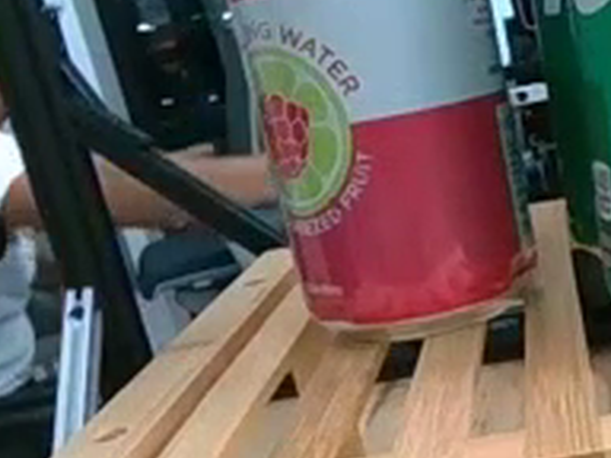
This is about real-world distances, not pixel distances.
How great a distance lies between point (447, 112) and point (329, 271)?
51 millimetres

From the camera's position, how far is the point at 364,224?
26.4 cm

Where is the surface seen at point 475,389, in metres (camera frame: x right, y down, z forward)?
(0.038, 0.036, 0.230)

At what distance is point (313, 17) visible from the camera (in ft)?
0.840

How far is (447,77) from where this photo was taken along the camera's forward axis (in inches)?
10.21

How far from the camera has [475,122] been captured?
265 millimetres

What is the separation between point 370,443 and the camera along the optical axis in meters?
0.226

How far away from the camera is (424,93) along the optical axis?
258mm

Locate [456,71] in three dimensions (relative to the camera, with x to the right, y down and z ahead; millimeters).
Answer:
(38, -39, 260)

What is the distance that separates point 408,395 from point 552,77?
8.0 cm

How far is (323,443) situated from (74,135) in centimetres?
61.5

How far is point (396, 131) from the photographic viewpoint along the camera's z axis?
0.847ft

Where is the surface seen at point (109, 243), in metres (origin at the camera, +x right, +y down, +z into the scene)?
(-0.136, 0.013, 0.825)

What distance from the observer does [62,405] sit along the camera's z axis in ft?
2.538

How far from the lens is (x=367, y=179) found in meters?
0.261
